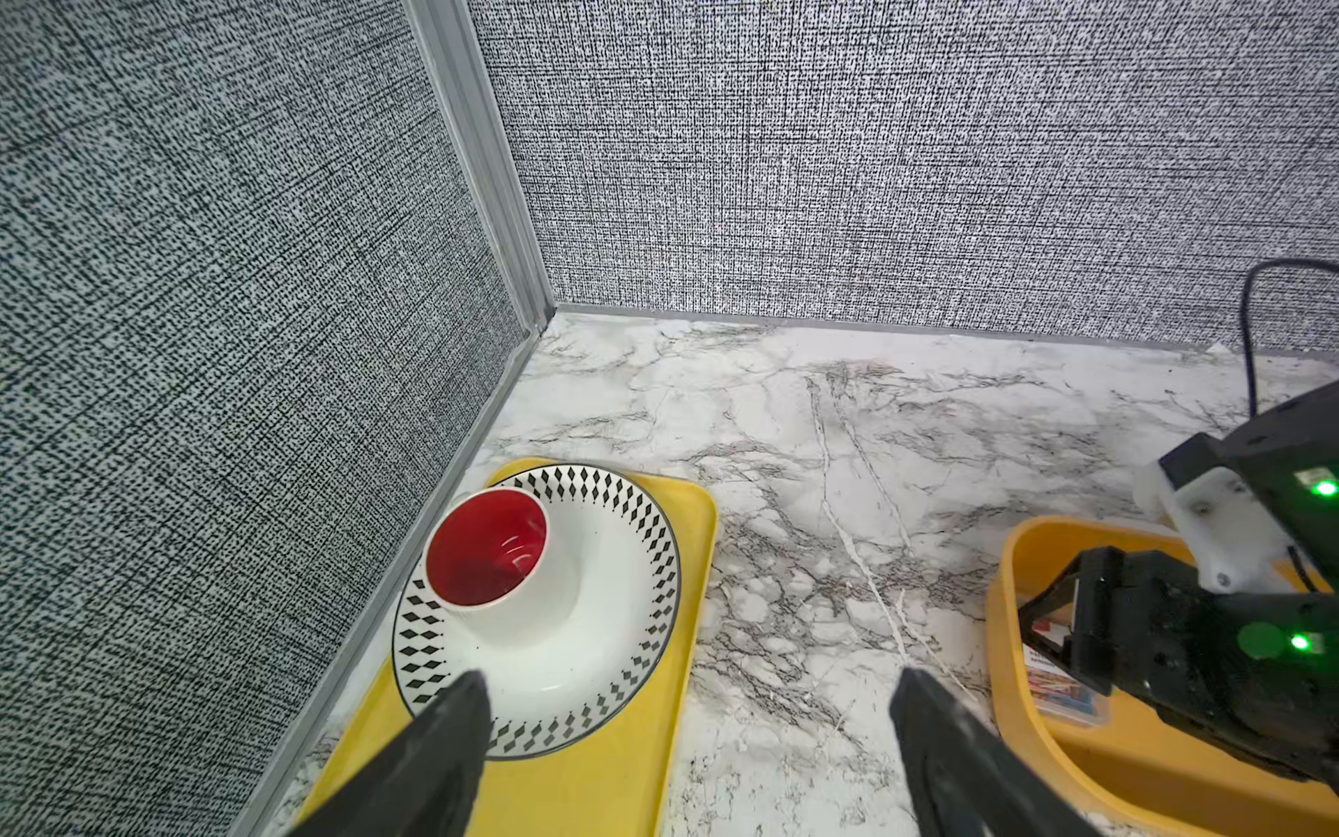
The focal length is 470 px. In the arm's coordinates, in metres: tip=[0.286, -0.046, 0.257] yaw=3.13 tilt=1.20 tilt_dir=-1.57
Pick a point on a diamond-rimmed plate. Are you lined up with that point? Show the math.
Diamond-rimmed plate: pixel (616, 579)
Going straight down, the gripper lands at: (697, 814)
Gap right in the picture ≈ -0.060 m
Gap up in the picture ≈ 0.133 m
Picture right, in the arm's axes = (cos(yaw), sin(yaw)) = (cos(3.13), sin(3.13)) = (-1.000, 0.012)
Picture up, in the arm's axes = (-sin(yaw), cos(yaw)) = (-0.012, -1.000)
Move = gap right × picture right + gap up × picture up = -0.060 × (-1.000, 0.012) + 0.133 × (-0.012, -1.000) = (0.058, -0.134) m
Goal = tip + move = (0.286, -0.046) + (0.058, -0.134) = (0.344, -0.180) m
Length of the move = √(0.058² + (-0.134)²) = 0.146 m
Lined up (within 0.02 m)? 0.146 ≥ 0.02, so no
